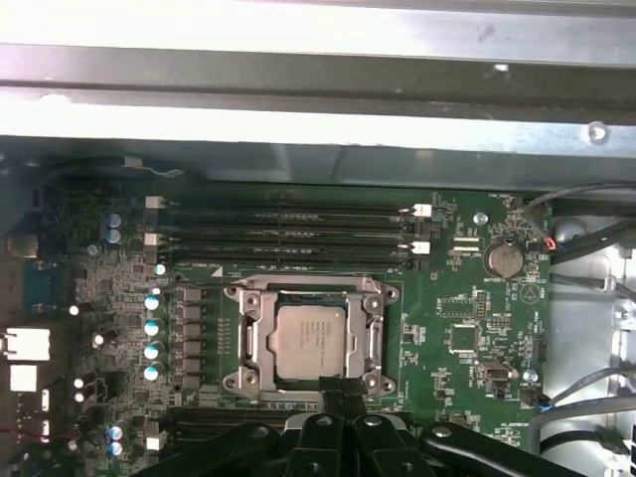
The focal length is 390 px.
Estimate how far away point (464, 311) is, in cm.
24.0
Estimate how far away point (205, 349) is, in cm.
23.7
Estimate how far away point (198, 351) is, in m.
0.231
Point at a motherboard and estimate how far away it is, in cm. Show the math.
Location: (211, 298)
Opposite edges: (73, 328), (548, 322)
Size in pixels = √((548 − 73)² + (328 − 322)²) = 475 px
Physical size ≈ 28.9 cm
Depth = focal length × physical size ÷ size in pixels = 390 × 28.9 ÷ 475 = 23.7 cm
